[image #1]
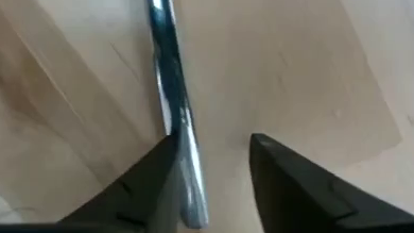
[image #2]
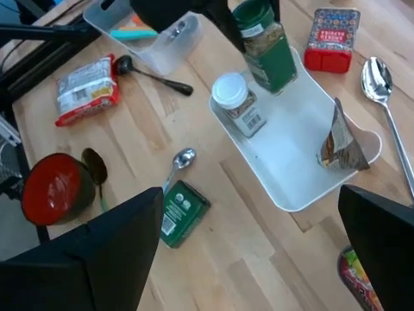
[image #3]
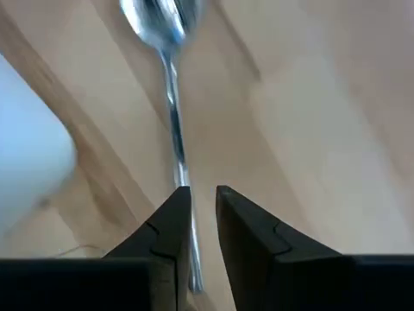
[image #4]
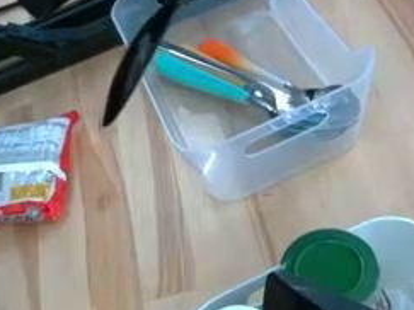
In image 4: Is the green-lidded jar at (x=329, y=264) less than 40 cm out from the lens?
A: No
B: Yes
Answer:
B: Yes
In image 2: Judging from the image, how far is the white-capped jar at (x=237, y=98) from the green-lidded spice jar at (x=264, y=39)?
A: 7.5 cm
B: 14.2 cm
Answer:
A: 7.5 cm
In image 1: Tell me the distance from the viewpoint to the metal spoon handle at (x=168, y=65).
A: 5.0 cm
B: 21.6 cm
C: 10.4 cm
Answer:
C: 10.4 cm
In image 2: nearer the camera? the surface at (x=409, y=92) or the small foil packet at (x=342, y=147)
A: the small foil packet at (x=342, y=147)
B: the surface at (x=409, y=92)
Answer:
A: the small foil packet at (x=342, y=147)
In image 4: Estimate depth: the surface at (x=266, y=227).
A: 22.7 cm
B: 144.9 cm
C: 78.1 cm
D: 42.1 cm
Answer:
D: 42.1 cm
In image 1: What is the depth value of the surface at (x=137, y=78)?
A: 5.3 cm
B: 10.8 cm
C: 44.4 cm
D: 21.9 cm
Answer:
B: 10.8 cm
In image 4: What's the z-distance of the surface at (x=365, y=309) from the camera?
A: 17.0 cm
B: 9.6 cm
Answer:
B: 9.6 cm
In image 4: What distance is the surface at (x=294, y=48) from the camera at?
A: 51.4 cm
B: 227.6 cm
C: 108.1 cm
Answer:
A: 51.4 cm
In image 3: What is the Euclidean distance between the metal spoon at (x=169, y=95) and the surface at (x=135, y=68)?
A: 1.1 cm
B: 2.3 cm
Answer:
B: 2.3 cm
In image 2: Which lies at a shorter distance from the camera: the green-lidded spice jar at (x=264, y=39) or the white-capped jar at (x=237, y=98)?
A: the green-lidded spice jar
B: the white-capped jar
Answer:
A: the green-lidded spice jar
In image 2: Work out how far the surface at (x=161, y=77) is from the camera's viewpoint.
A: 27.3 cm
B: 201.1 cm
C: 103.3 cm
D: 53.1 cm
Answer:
D: 53.1 cm
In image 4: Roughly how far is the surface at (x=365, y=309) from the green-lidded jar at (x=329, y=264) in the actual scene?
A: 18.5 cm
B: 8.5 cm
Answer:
A: 18.5 cm
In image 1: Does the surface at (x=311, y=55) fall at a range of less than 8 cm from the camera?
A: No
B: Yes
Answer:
A: No
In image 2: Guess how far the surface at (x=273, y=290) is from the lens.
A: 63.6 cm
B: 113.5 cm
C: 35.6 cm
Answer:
C: 35.6 cm
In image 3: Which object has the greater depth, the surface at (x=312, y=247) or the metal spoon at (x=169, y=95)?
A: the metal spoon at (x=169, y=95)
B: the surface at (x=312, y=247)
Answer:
A: the metal spoon at (x=169, y=95)
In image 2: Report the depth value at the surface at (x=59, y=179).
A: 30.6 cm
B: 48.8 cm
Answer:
B: 48.8 cm
